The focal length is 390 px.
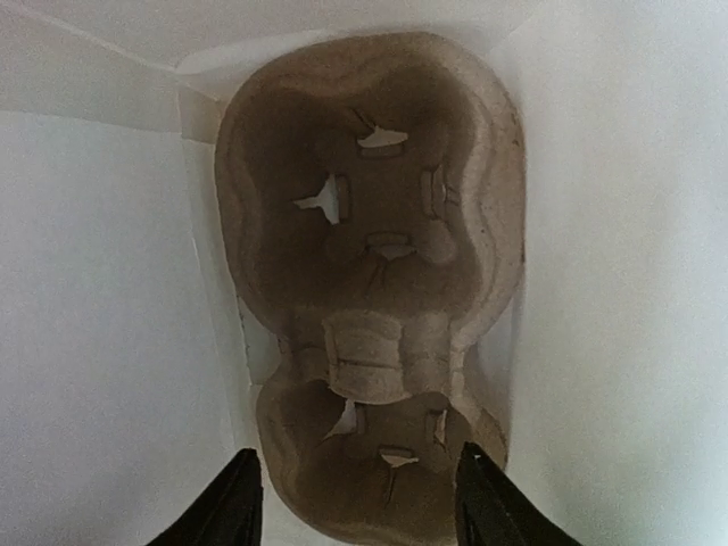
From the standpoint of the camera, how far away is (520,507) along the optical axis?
6.2 cm

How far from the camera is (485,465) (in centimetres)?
7.9

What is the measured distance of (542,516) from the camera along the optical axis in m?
0.058

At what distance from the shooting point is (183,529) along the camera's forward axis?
57 mm

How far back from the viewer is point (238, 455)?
85 mm
